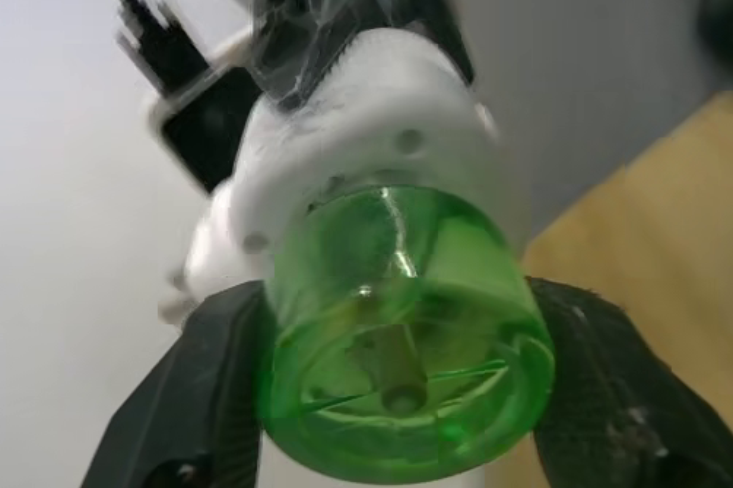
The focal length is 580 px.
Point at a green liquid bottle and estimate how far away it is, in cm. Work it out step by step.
Pixel: (408, 374)
Edges: (405, 187), (405, 482)
Apparent span = 482 - 187 = 295 px
True span ≈ 4.5 cm
Distance = focal length × true span / apparent span = 580 × 4.5 / 295 = 8.8 cm
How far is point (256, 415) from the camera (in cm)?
8.0
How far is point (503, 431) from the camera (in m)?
0.080
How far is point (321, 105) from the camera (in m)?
0.101
